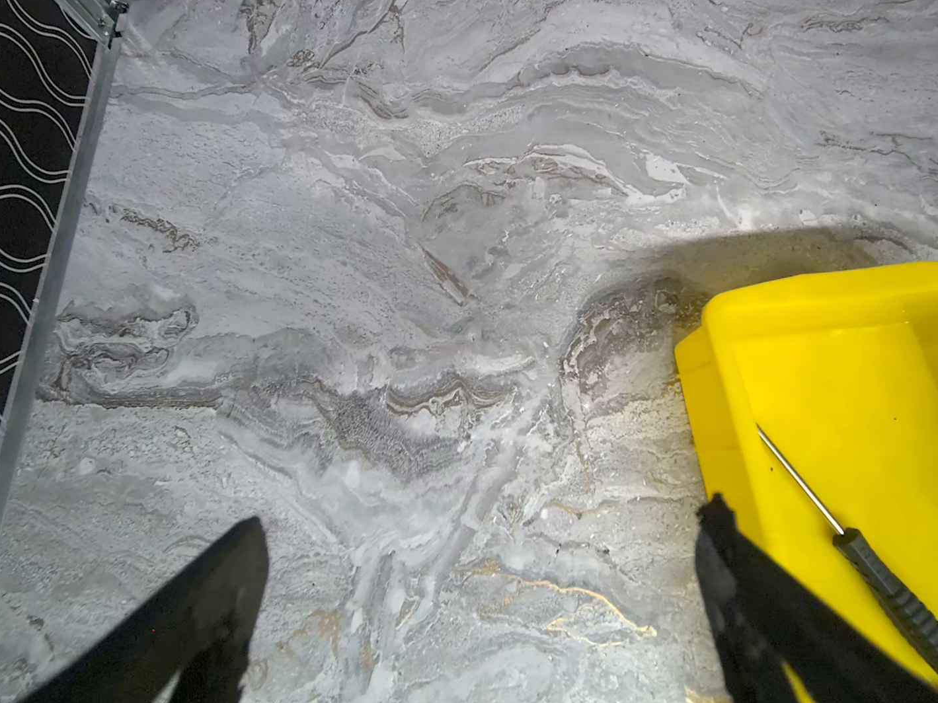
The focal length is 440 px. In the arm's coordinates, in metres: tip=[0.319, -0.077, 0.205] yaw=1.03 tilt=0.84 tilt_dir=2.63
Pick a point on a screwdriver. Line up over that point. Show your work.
Screwdriver: at (910, 614)
Where the gripper would land: (499, 511)
Gap right in the image ≈ 0.218 m
Gap up in the image ≈ -0.048 m
Image right, in the arm's axes = (cos(yaw), sin(yaw)) = (cos(1.03), sin(1.03)) = (0.515, 0.857)
Image up, in the arm's axes = (-sin(yaw), cos(yaw)) = (-0.857, 0.515)
Move = gap right × image right + gap up × image up = 0.218 × (0.515, 0.857) + (-0.048) × (-0.857, 0.515) = (0.153, 0.162) m
Target = tip + move = (0.319, -0.077) + (0.153, 0.162) = (0.472, 0.085) m
Distance to move = √(0.153² + 0.162²) = 0.223 m
Lined up already (within 0.02 m)? 0.223 ≥ 0.02, so no
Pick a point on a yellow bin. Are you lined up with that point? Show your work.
Yellow bin: at (914, 380)
Where the gripper would land: (499, 511)
Gap right in the image ≈ 0.273 m
Gap up in the image ≈ 0.072 m
Image right, in the arm's axes = (cos(yaw), sin(yaw)) = (cos(1.03), sin(1.03)) = (0.515, 0.857)
Image up, in the arm's axes = (-sin(yaw), cos(yaw)) = (-0.857, 0.515)
Move = gap right × image right + gap up × image up = 0.273 × (0.515, 0.857) + 0.072 × (-0.857, 0.515) = (0.079, 0.271) m
Target = tip + move = (0.319, -0.077) + (0.079, 0.271) = (0.398, 0.194) m
Distance to move = √(0.079² + 0.271²) = 0.282 m
Lined up (within 0.02 m)? 0.282 ≥ 0.02, so no
